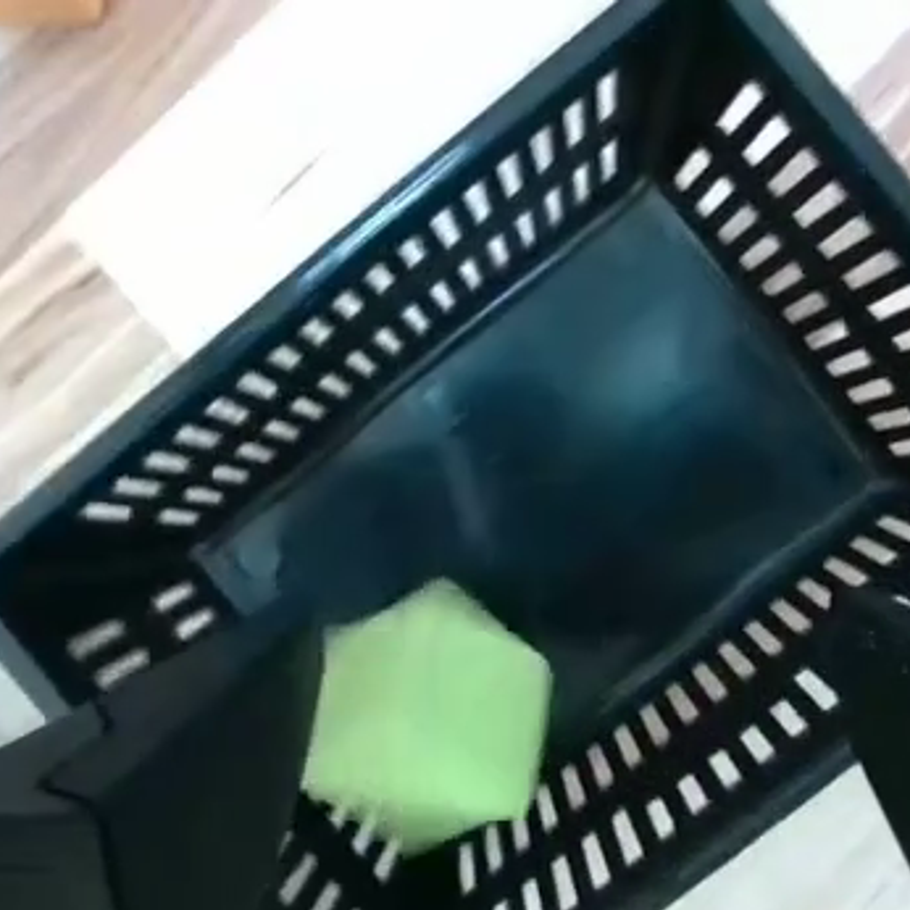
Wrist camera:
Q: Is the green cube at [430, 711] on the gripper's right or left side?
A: left
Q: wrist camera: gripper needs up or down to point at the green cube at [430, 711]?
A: down
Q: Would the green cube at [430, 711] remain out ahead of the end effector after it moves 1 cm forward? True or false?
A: true
